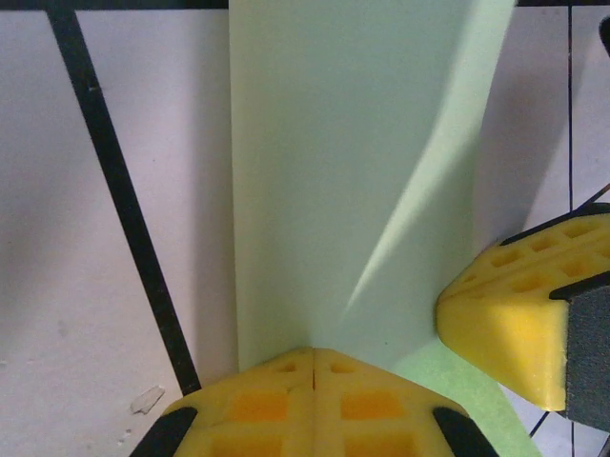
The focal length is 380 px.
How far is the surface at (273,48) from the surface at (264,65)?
About 4 mm.
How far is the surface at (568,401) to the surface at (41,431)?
About 122 mm.
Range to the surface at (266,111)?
About 77 mm.
